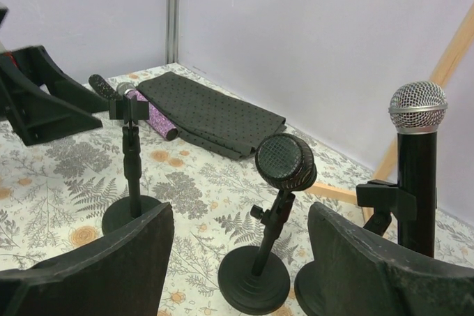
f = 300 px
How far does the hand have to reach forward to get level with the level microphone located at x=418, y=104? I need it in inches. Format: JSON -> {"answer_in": 5.7}
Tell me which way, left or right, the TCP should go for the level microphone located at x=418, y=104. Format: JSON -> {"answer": "right"}
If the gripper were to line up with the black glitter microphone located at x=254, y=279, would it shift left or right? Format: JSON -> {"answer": "right"}
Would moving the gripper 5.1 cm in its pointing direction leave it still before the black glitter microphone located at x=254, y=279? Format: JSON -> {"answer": true}
